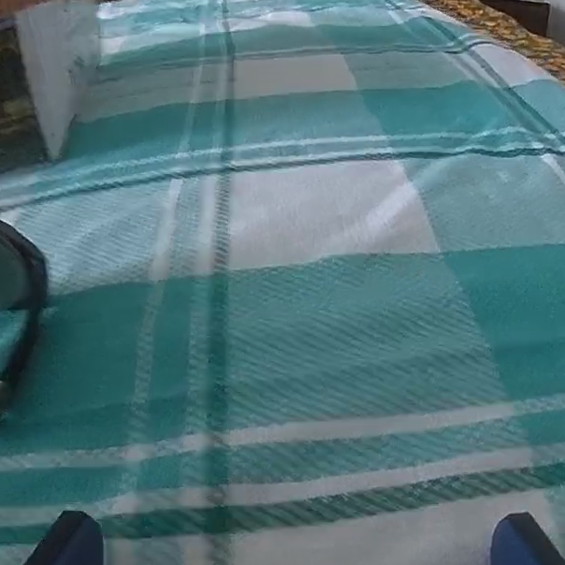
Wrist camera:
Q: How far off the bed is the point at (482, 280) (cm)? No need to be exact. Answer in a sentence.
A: Its height is 0 centimetres.
